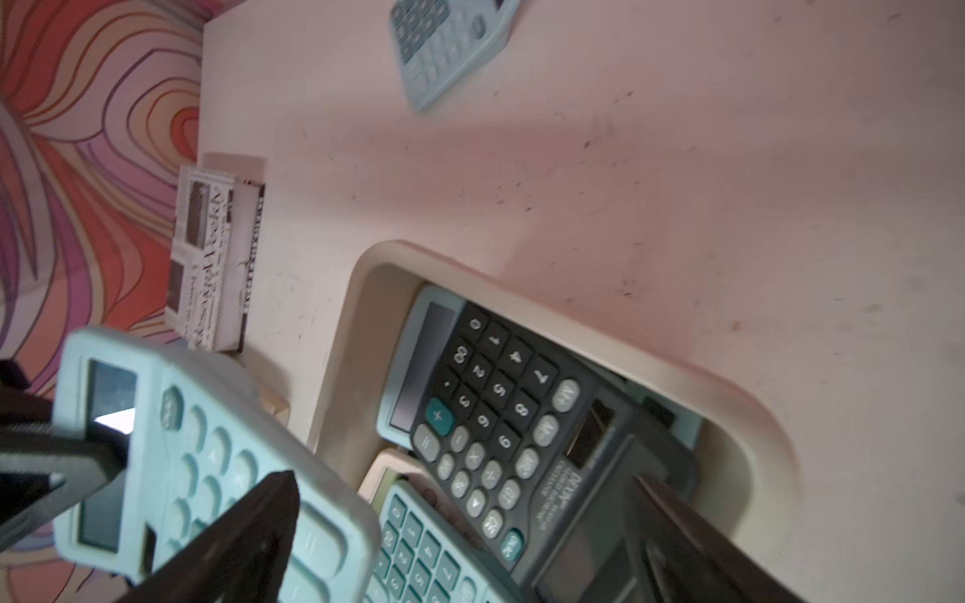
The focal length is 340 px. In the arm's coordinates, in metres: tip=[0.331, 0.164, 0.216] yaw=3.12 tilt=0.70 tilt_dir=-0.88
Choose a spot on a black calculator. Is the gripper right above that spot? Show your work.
Black calculator: at (500, 407)
Going straight down, the gripper lands at: (554, 412)
Error right in the image ≈ -0.032 m
Error up in the image ≈ -0.002 m
Image right, in the arm's axes = (cos(yaw), sin(yaw)) = (cos(3.12), sin(3.12)) = (-1.000, 0.022)
Image up, in the arm's axes = (-sin(yaw), cos(yaw)) = (-0.022, -1.000)
Move = error right · image right + error up · image up = -0.032 · (-1.000, 0.022) + (-0.002) · (-0.022, -1.000) = (0.032, 0.001) m
Goal = tip + move = (0.331, 0.164) + (0.032, 0.001) = (0.363, 0.165) m
Distance to move = √(0.032² + 0.001²) = 0.032 m
Lined up (within 0.02 m)? 0.032 ≥ 0.02, so no
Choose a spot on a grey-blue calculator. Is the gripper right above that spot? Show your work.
Grey-blue calculator: at (449, 47)
Going straight down, the gripper lands at: (554, 412)
Error right in the image ≈ -0.119 m
Error up in the image ≈ 0.285 m
Image right, in the arm's axes = (cos(yaw), sin(yaw)) = (cos(3.12), sin(3.12)) = (-1.000, 0.022)
Image up, in the arm's axes = (-sin(yaw), cos(yaw)) = (-0.022, -1.000)
Move = error right · image right + error up · image up = -0.119 · (-1.000, 0.022) + 0.285 · (-0.022, -1.000) = (0.113, -0.288) m
Goal = tip + move = (0.331, 0.164) + (0.113, -0.288) = (0.444, -0.124) m
Distance to move = √(0.113² + (-0.288)²) = 0.309 m
Lined up (within 0.02 m)? 0.309 ≥ 0.02, so no
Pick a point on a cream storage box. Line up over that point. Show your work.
Cream storage box: at (741, 417)
Going straight down, the gripper lands at: (554, 412)
Error right in the image ≈ 0.073 m
Error up in the image ≈ 0.016 m
Image right, in the arm's axes = (cos(yaw), sin(yaw)) = (cos(3.12), sin(3.12)) = (-1.000, 0.022)
Image up, in the arm's axes = (-sin(yaw), cos(yaw)) = (-0.022, -1.000)
Move = error right · image right + error up · image up = 0.073 · (-1.000, 0.022) + 0.016 · (-0.022, -1.000) = (-0.073, -0.014) m
Goal = tip + move = (0.331, 0.164) + (-0.073, -0.014) = (0.258, 0.150) m
Distance to move = √((-0.073)² + (-0.014)²) = 0.074 m
Lined up before the move (within 0.02 m)? 0.074 ≥ 0.02, so no
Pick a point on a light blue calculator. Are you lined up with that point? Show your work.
Light blue calculator: at (198, 460)
Going straight down, the gripper lands at: (554, 412)
Error right in the image ≈ -0.110 m
Error up in the image ≈ -0.006 m
Image right, in the arm's axes = (cos(yaw), sin(yaw)) = (cos(3.12), sin(3.12)) = (-1.000, 0.022)
Image up, in the arm's axes = (-sin(yaw), cos(yaw)) = (-0.022, -1.000)
Move = error right · image right + error up · image up = -0.110 · (-1.000, 0.022) + (-0.006) · (-0.022, -1.000) = (0.110, 0.004) m
Goal = tip + move = (0.331, 0.164) + (0.110, 0.004) = (0.441, 0.168) m
Distance to move = √(0.110² + 0.004²) = 0.110 m
Lined up (within 0.02 m)? 0.110 ≥ 0.02, so no
